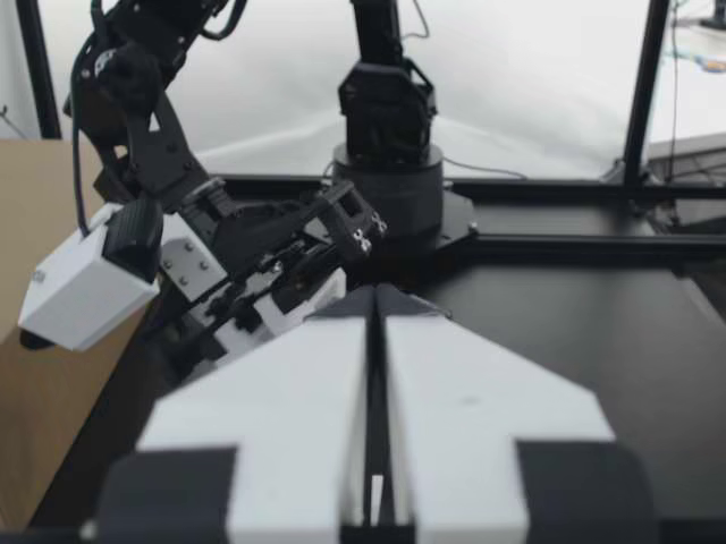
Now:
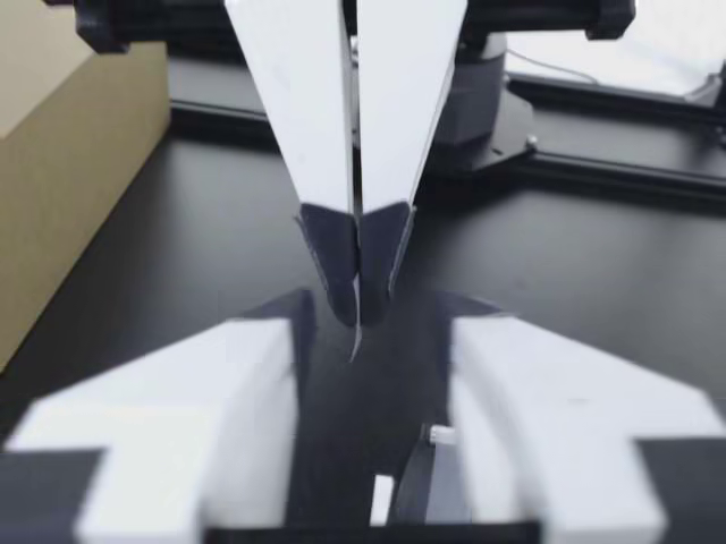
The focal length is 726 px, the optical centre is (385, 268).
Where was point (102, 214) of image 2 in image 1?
[137, 320]
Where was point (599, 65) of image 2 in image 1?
[523, 163]
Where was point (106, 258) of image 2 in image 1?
[144, 352]
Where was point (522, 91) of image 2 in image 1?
[462, 190]
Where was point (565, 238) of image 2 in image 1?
[509, 296]
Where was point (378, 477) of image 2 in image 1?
[376, 478]
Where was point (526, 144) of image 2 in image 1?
[469, 229]
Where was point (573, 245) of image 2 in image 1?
[515, 300]
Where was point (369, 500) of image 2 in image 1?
[371, 494]
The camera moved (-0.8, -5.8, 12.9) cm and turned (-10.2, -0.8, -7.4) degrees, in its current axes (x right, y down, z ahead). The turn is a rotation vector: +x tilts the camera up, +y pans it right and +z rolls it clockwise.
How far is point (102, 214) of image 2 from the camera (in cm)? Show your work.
Match in image 1: (137, 320)
Lens distortion: small
Corrected for the turn = (137, 320) rotated by (10.2, 0.8, 7.4) degrees = (150, 159)
Shift in y = 159 - 214 = -55 px
Pixels from centre = 159 - 268 = -109 px
Depth = (focal length * move down - pixels from centre * move ahead) / shift = (726 * (-5.8) - (-109) * 12.9) / (-55) = (-4210.8 - (-1406.1)) / (-55) = -2804.7 / (-55) = 51.0 cm
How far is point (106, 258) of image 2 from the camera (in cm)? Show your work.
Match in image 1: (144, 352)
Lens distortion: small
Corrected for the turn = (144, 352) rotated by (10.2, 0.8, 7.4) degrees = (155, 192)
Shift in y = 192 - 258 = -66 px
Pixels from centre = 192 - 268 = -76 px
Depth = (focal length * move down - pixels from centre * move ahead) / shift = (726 * (-5.8) - (-76) * 12.9) / (-66) = (-4210.8 - (-980.4)) / (-66) = -3230.4 / (-66) = 48.9 cm
